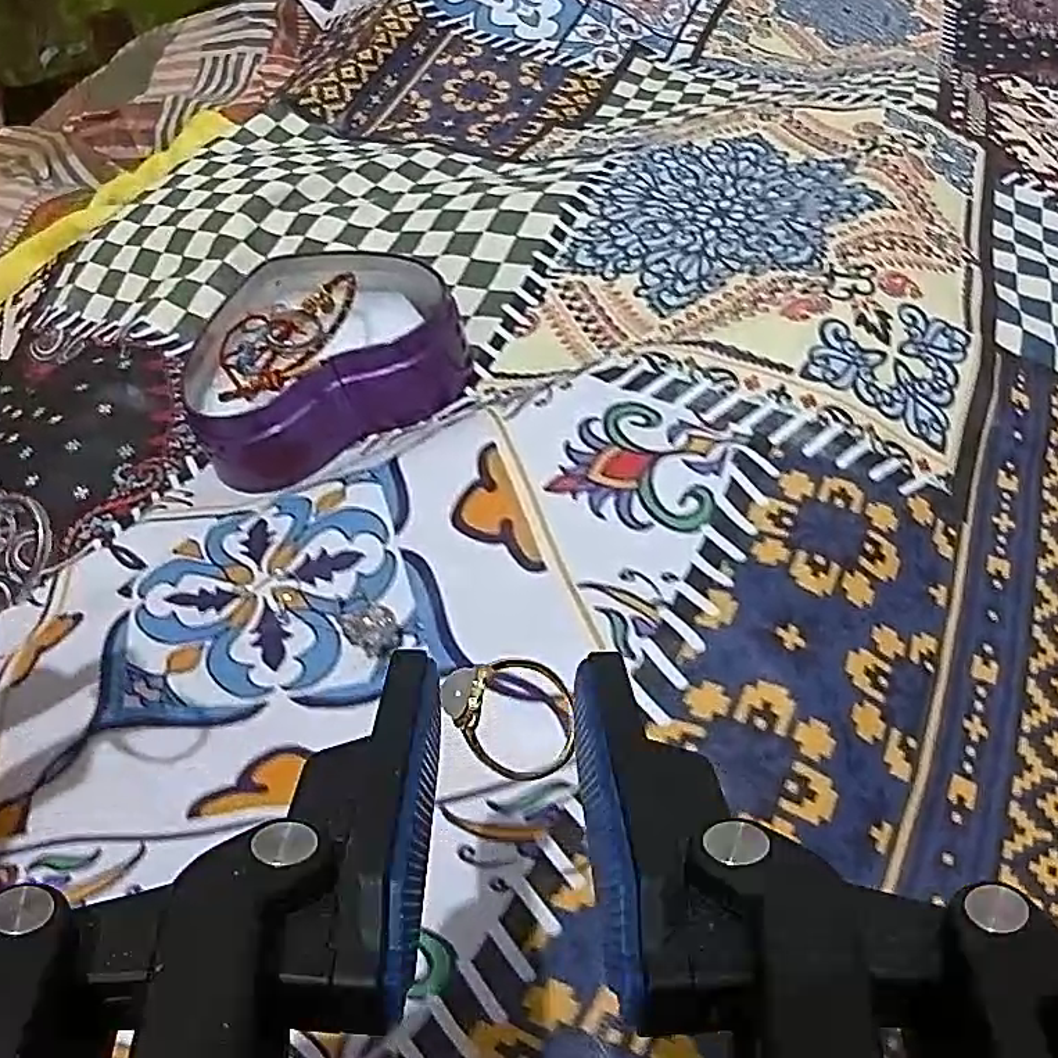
**Question:** With columns numbered from the right edge, is the column shift that would bring the purple heart-shaped jewelry box at (369, 388) to the centre positive or negative?
**Answer:** negative

**Question:** If the photo were rotated 180 degrees, which side would the patchwork cloth at (917, 307) end up on, right or left?
**Answer:** left

**Question:** Moving the patchwork cloth at (917, 307) the greatest distance sideways to touch a side border, which border, right or left, would it touch?
**Answer:** left

